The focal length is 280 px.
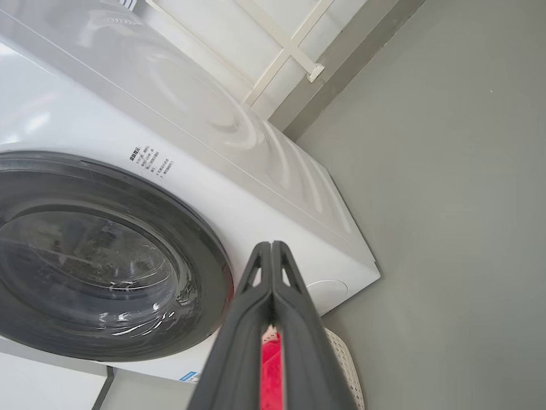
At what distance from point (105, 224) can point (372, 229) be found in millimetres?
533

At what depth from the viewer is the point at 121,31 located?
0.482 meters

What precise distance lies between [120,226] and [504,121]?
0.690 meters

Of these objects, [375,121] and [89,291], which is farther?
[375,121]

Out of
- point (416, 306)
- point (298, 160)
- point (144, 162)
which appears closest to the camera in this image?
point (144, 162)

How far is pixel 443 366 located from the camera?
0.399 meters

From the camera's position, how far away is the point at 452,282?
453mm

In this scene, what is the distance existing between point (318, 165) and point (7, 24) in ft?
2.245

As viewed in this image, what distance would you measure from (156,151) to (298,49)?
98.9 centimetres

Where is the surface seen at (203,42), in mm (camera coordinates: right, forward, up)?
(-273, 1121, 632)

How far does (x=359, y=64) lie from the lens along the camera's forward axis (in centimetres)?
107.0

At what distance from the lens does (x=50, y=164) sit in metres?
0.314

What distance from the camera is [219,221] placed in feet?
1.342

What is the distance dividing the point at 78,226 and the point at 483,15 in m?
0.986

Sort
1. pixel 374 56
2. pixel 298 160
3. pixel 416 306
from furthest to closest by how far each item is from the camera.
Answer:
pixel 374 56 → pixel 298 160 → pixel 416 306

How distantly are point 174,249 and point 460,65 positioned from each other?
29.84 inches

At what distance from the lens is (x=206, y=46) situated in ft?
3.678

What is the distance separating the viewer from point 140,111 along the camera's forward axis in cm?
33.6

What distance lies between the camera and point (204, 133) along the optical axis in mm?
420

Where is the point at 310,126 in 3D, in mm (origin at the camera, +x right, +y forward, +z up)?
(150, 1181, 322)

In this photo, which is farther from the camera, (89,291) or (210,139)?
(89,291)

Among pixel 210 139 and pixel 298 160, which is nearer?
pixel 210 139

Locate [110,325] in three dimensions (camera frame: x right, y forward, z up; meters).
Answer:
(-0.338, 0.547, -0.249)
